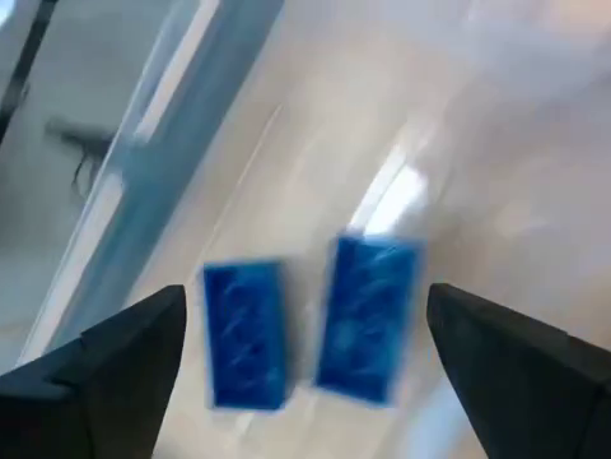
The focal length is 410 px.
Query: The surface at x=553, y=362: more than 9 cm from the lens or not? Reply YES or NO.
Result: NO.
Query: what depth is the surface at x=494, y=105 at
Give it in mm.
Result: 175 mm.
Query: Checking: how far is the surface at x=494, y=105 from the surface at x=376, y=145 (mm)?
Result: 49 mm.
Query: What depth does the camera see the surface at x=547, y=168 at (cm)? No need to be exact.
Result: 17 cm.
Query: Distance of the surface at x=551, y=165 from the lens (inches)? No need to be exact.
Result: 7 in.
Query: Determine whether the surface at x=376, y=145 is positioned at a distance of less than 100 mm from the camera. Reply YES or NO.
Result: NO.
